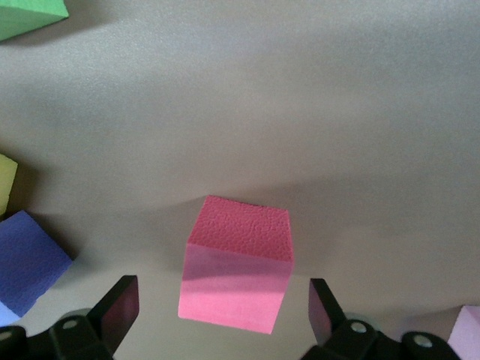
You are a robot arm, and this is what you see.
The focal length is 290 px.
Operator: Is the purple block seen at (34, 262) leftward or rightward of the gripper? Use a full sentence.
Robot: Relative to the end effector, the purple block seen at (34, 262) falls on the left.
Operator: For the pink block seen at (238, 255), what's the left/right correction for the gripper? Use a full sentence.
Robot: Relative to the jaws, the side-to-side position of the pink block seen at (238, 255) is 0.8 cm to the right.
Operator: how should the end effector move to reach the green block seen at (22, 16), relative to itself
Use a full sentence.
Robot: Seen from the gripper's frame, the fingertips reach the green block seen at (22, 16) by moving 10.3 cm to the left, 14.9 cm up and 0.3 cm back.
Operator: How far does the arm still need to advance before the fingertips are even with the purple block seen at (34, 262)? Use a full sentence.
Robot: The axial distance from the jaws to the purple block seen at (34, 262) is 5.3 cm.
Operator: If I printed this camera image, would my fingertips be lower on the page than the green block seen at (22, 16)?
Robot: Yes.
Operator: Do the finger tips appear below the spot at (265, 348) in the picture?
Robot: No.
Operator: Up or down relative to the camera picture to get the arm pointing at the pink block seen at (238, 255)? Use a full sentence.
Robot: To point straight at the pink block seen at (238, 255), the robot's hand shifts in its camera picture up.
